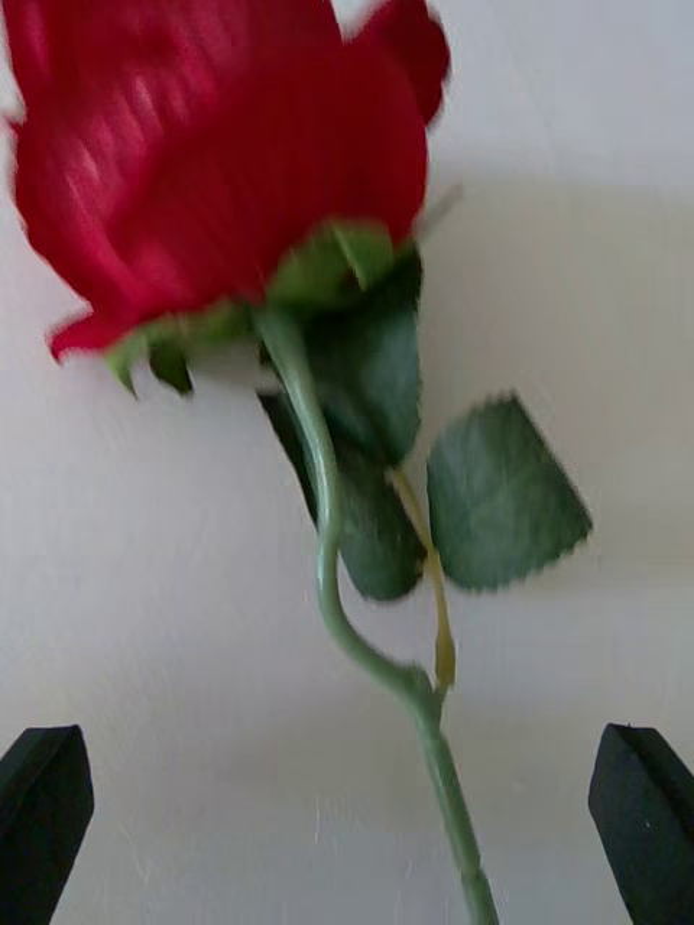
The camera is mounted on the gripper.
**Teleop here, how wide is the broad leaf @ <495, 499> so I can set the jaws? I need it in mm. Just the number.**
29

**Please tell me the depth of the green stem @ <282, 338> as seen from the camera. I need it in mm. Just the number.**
109

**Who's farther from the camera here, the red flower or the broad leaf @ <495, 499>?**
broad leaf

